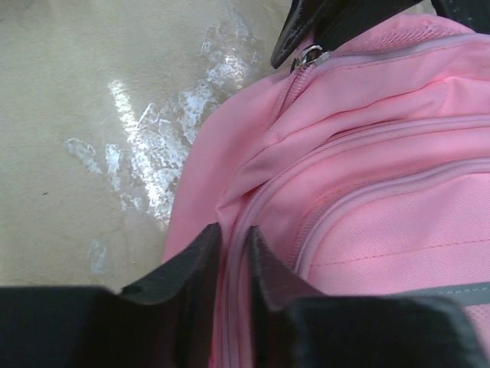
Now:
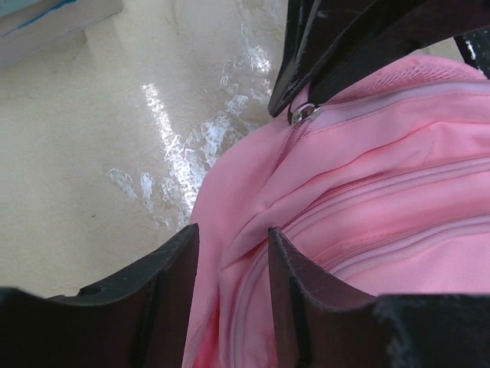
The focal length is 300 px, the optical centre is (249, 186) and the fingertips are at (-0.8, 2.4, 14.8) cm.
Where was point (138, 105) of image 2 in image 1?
[105, 67]
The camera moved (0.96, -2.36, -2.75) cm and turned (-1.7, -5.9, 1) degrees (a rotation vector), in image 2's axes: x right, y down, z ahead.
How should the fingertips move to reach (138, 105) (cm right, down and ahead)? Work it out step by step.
Match in image 1: (105, 67)
Lens distortion: small
Without the rotation = (105, 67) rotated by (1.7, 5.9, -1) degrees = (138, 64)
Disparity in y = 64 - 105 = -41 px
Pixels from centre = 64 - 186 = -122 px
Depth = (focal length * move down - pixels from centre * move ahead) / disparity = (300 * (-2.36) - (-122) * (-2.75)) / (-41) = (-708 - 335.5) / (-41) = -1043.5 / (-41) = 25.5 cm
Right of the camera ~ -9.6 cm
Down from the camera ~ -6.9 cm
Offset = (right, down, depth) - fingertips = (-9.6, -6.9, 25.5) - (-0.8, 2.4, 14.8) = (-8.8, -9.3, 10.7) cm
Between the fingers? no
